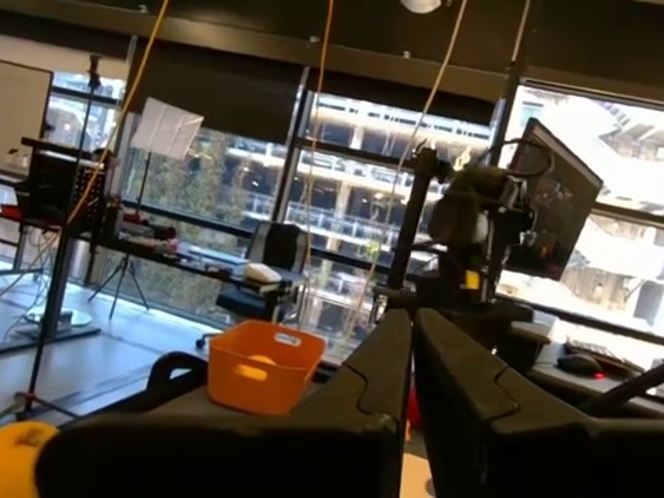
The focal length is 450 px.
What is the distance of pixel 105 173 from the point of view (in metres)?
2.203

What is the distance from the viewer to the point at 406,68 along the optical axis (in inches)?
122.85

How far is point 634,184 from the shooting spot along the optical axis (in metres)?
2.901

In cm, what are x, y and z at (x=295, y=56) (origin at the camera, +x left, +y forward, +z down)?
(26.1, 331.8, -141.2)

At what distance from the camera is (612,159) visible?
293.0 centimetres

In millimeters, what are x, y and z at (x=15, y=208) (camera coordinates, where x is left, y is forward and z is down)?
(1618, 2434, -209)

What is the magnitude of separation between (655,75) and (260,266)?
2789 mm

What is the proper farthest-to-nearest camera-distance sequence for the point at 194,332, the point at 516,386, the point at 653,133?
the point at 194,332, the point at 653,133, the point at 516,386

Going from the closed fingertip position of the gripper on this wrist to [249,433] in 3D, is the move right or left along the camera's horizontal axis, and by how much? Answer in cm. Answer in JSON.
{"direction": "left", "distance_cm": 2.6}

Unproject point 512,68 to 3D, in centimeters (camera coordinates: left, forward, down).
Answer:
(-122.7, 294.4, -122.6)

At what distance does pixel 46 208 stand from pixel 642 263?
11.800 feet

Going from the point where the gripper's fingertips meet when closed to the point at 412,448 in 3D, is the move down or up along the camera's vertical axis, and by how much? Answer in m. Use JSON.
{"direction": "down", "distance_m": 0.257}

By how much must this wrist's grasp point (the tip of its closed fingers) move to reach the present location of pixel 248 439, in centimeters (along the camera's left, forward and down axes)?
(2.6, -7.3, -0.5)

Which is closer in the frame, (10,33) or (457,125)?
(457,125)

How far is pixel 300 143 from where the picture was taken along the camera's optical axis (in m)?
3.393

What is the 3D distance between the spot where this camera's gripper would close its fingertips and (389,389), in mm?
43

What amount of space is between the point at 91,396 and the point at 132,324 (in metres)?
1.194

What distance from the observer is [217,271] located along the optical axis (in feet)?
7.149

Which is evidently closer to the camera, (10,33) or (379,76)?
(379,76)

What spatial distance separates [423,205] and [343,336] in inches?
87.21

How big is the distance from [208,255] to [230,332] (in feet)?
6.372

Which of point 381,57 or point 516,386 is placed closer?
point 516,386

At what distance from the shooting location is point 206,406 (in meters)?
0.606

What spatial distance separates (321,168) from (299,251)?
25.68 inches

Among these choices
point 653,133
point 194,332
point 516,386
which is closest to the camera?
point 516,386

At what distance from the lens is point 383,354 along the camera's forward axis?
79mm

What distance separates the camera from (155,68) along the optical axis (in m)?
3.635
